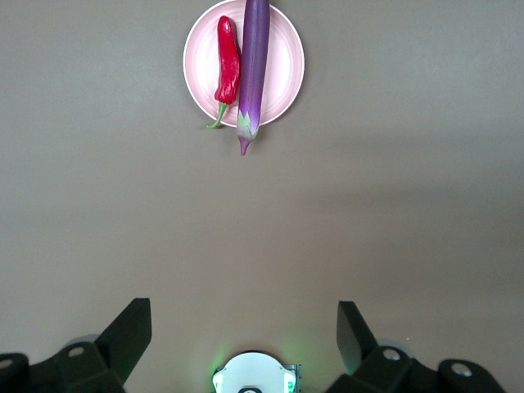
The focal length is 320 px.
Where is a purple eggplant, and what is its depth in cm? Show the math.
Position in the image: (255, 42)
Endpoints: (241, 76), (264, 78)
Size in the image = √((264 - 241)² + (78 - 76)²) = 23 px
Physical size ≈ 3.6 cm
Depth = focal length · physical size / size in the image = 320 · 3.6 / 23 = 50.1 cm
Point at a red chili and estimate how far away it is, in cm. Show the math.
Position in the image: (228, 47)
Endpoints: (222, 117), (231, 20)
Size in the image = √((231 - 222)² + (117 - 20)²) = 97 px
Physical size ≈ 15.1 cm
Depth = focal length · physical size / size in the image = 320 · 15.1 / 97 = 49.8 cm
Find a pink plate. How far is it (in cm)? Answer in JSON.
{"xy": [284, 71], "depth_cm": 53.7}
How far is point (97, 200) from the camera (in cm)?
61.6
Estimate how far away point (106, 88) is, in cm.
55.6
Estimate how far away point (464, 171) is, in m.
0.587
